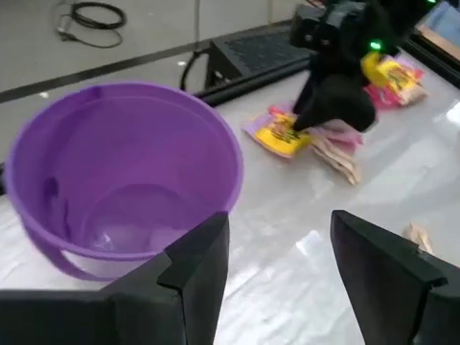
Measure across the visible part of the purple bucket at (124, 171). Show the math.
Physical size ≈ 14.4 cm
Edges: (24, 227), (215, 111)
Size in the image = √((215 - 24)² + (227 - 111)²) = 223 px
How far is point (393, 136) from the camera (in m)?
0.47
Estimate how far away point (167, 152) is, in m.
0.29
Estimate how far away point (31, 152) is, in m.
0.20
